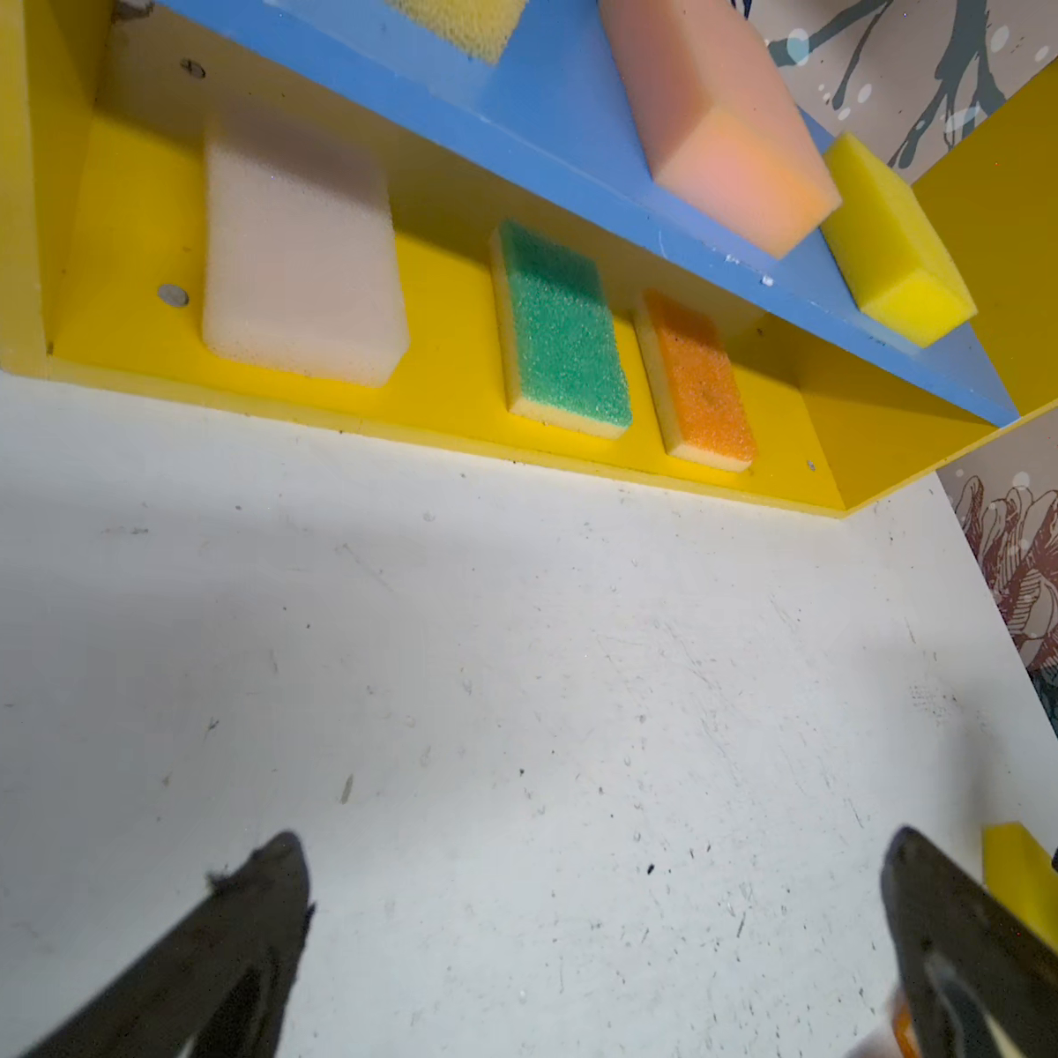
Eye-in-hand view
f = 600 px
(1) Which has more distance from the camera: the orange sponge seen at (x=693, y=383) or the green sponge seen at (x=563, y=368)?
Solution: the orange sponge
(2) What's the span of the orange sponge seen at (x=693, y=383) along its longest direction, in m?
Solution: 0.118 metres
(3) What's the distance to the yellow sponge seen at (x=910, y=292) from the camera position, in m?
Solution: 0.275 metres
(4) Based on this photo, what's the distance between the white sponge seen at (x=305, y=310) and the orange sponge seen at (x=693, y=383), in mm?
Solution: 235 millimetres
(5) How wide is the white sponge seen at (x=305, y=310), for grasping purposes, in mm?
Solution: 72 millimetres
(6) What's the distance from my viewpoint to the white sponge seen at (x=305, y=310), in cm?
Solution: 22.5 centimetres
